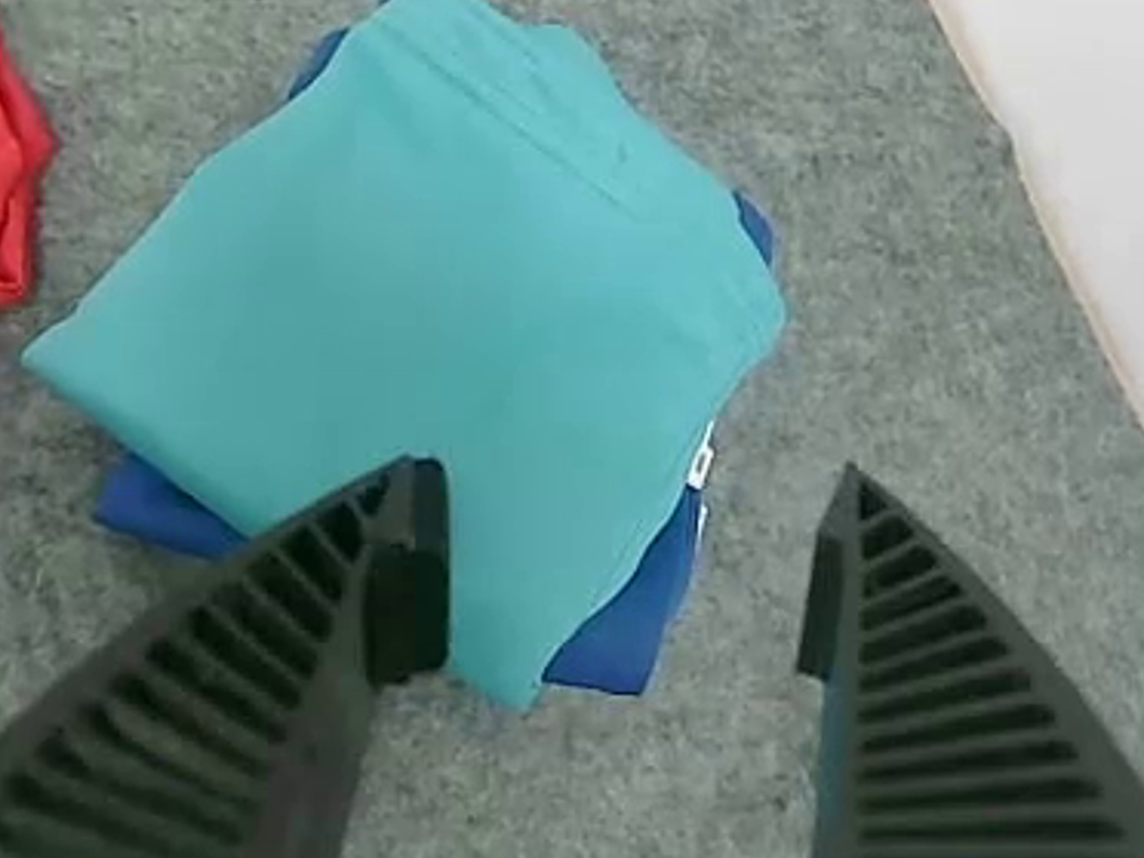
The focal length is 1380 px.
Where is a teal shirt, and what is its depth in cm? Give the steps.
Location: (419, 256)
Opposite edges: (232, 142), (669, 497)
Span in pixels = √((669 − 232)² + (497 − 142)²) = 563 px
True span ≈ 13.8 cm
Distance = focal length × true span / span in pixels = 1380 × 13.8 / 563 = 33.8 cm
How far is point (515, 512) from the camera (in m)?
0.32
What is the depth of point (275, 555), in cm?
11.3
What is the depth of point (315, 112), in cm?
35.3
